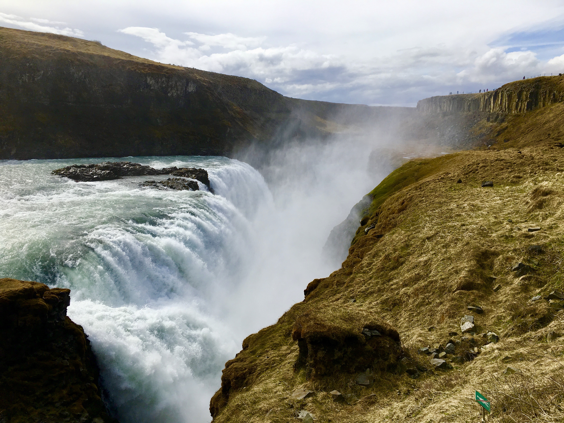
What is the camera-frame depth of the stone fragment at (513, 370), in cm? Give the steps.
Edge pixels: (503, 372), (521, 371)
True span parallel to the image plane ≈ 35.5 cm
Span in the image = √((521 - 503)² + (372 - 371)²) = 18 px
Focal length ≈ 470 px
Depth = focal length · true span / span in the image = 470 · 35.5 / 18 = 926.9 cm
